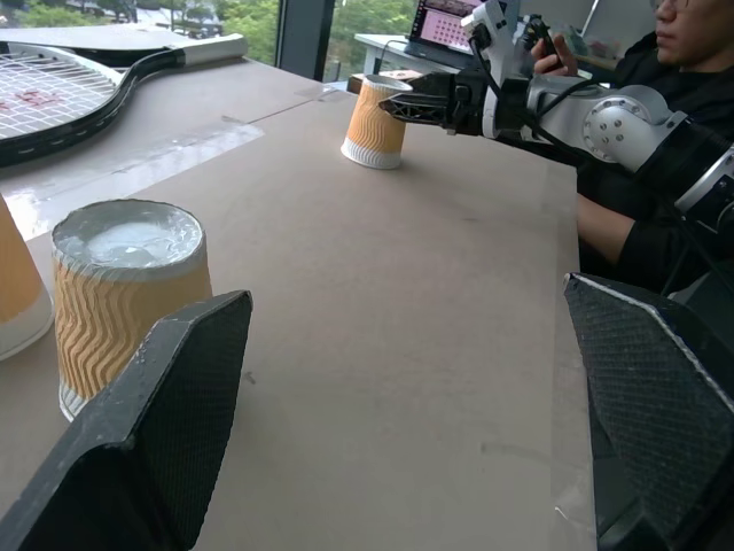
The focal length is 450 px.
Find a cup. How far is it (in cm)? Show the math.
Position in the image: (373, 144)
Edges: (367, 165), (395, 79)
Span in pixels = √((395 − 367)² + (165 − 79)²) = 90 px
Actual span ≈ 9.5 cm
Distance = focal length × actual span / span in pixels = 450 × 9.5 / 90 = 47.5 cm
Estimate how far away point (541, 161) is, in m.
0.689
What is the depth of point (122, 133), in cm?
43.4
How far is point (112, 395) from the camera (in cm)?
6.2
